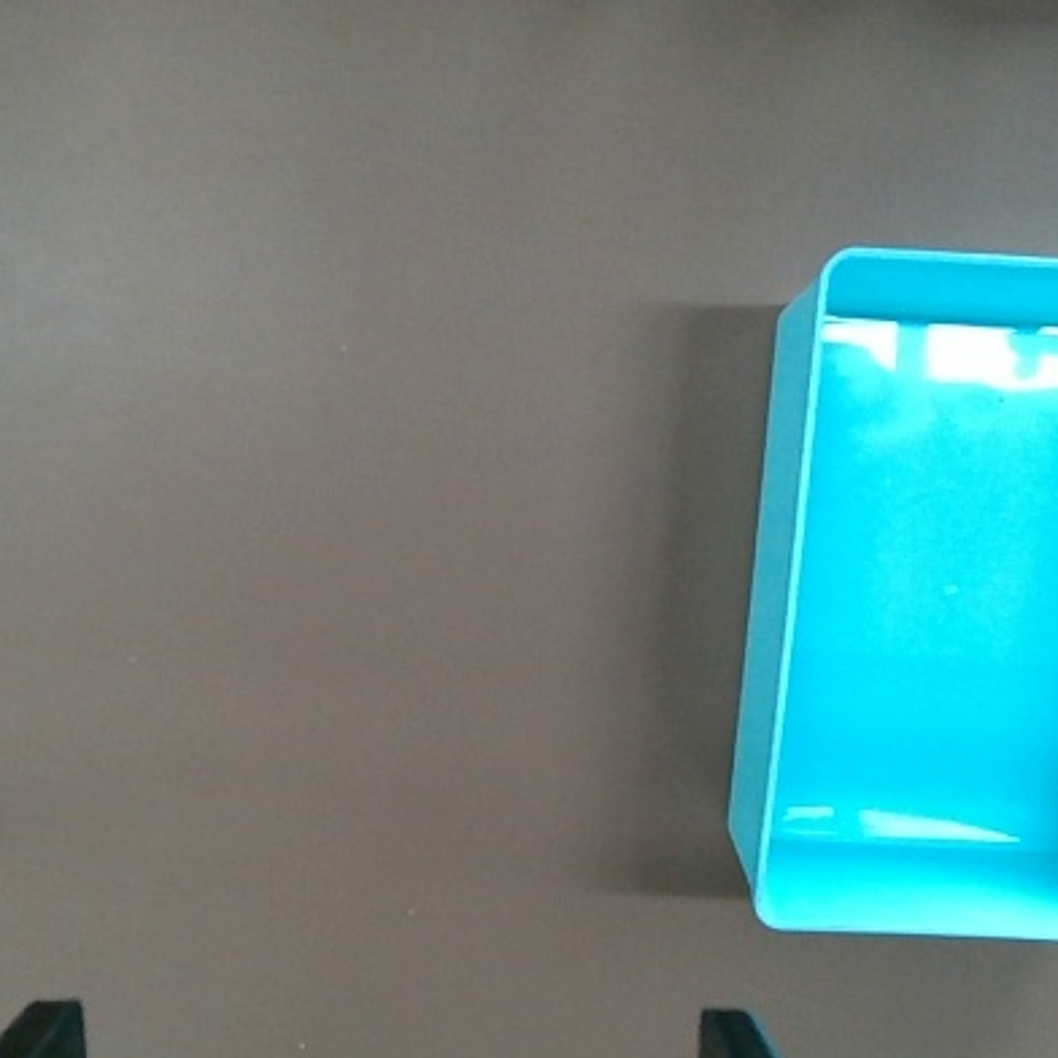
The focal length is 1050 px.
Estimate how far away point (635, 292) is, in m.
0.556
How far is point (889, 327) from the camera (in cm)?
55.4
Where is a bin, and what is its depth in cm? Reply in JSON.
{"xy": [1018, 597], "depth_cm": 57.6}
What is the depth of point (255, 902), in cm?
61.8
